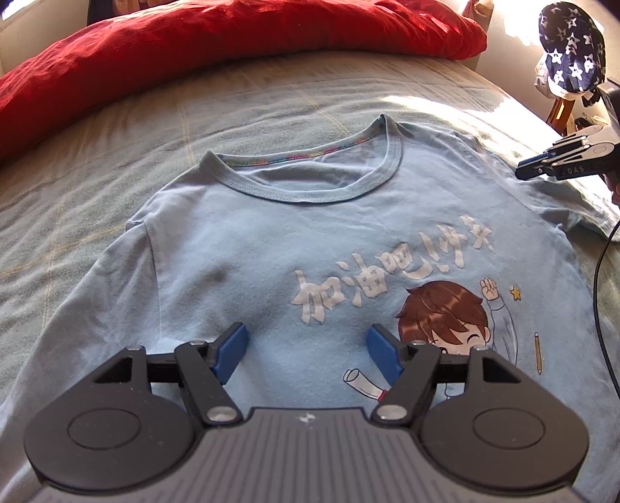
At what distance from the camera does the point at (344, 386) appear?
About 13.8cm.

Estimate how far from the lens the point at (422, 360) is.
About 8.6cm.

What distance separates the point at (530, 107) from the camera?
Looks like 105.6cm.

